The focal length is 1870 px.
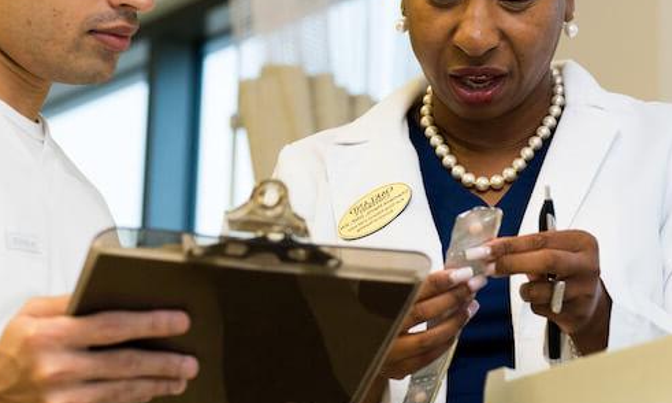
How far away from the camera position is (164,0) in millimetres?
5966

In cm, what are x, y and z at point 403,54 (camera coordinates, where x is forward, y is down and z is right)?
(409, -32, 15)

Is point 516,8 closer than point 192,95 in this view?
Yes

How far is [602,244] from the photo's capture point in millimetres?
1786

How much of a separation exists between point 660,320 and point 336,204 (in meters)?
0.40

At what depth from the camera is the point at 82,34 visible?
1.58 metres

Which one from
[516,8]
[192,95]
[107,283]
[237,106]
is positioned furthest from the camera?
[192,95]

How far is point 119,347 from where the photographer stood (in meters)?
1.24

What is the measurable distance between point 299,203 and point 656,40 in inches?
90.2

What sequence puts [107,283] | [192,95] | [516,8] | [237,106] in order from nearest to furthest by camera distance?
[107,283] → [516,8] → [237,106] → [192,95]

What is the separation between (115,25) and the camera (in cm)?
159

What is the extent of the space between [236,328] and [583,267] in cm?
38

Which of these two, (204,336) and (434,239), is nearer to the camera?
(204,336)

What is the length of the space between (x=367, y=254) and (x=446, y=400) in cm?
53

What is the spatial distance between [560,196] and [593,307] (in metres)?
0.28

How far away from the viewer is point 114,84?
6636mm

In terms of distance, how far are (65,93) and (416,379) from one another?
17.6 feet

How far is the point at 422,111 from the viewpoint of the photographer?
6.43 ft

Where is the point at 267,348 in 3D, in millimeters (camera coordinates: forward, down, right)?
(1293, 101, -47)

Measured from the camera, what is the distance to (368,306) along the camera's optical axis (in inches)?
50.4

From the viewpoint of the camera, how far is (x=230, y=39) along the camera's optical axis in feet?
20.0

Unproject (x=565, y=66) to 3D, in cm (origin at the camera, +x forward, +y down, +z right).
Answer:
(198, -14, 24)

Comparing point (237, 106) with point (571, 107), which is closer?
point (571, 107)
